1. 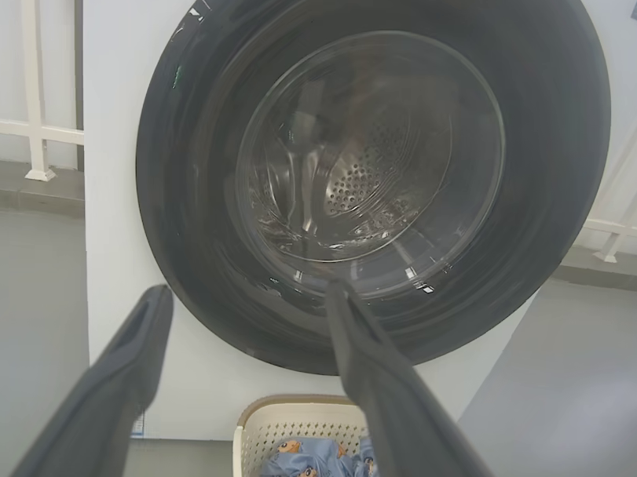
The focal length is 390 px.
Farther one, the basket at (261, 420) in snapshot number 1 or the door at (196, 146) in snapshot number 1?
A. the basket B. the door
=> A
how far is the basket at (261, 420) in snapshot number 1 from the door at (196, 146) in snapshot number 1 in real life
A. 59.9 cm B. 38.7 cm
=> B
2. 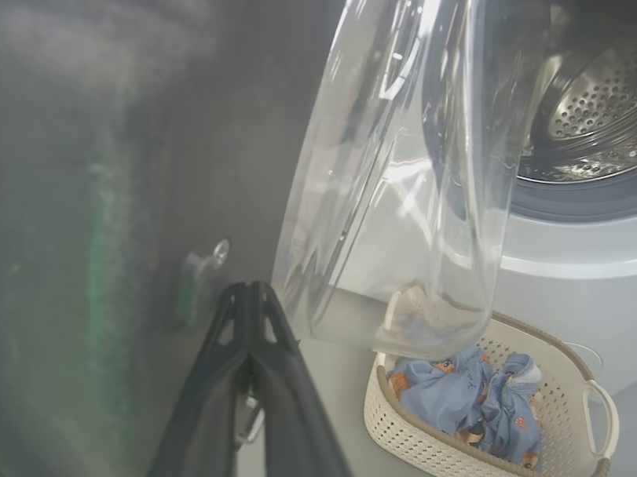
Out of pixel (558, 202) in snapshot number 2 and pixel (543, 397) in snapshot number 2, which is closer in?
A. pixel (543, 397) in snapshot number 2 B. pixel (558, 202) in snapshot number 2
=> B
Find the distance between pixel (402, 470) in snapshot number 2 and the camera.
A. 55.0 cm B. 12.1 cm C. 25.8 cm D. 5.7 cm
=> A
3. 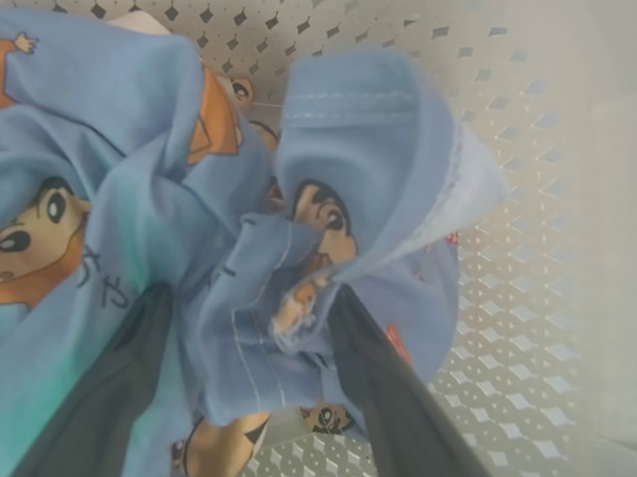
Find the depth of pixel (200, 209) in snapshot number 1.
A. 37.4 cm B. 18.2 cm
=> A
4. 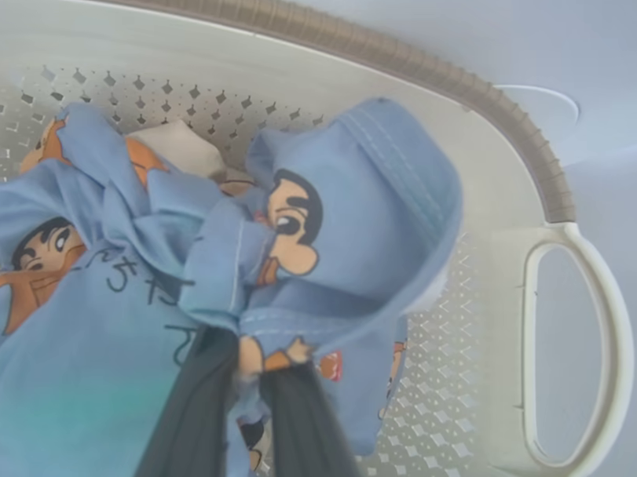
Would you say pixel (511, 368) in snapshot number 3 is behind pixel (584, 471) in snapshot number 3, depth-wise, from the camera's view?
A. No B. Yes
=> B
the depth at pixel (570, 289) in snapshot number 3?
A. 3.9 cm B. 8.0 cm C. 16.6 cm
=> C
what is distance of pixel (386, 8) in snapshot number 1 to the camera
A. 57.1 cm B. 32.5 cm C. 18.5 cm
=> B
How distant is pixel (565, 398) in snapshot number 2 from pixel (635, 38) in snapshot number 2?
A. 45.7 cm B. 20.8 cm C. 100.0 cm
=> A
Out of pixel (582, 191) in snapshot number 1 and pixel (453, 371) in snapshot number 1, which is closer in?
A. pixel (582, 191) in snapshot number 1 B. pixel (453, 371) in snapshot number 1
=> A
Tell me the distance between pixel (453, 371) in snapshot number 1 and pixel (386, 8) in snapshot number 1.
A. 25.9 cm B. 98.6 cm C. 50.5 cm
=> C
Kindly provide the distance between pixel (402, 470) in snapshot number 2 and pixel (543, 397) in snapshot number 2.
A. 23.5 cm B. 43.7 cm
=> A
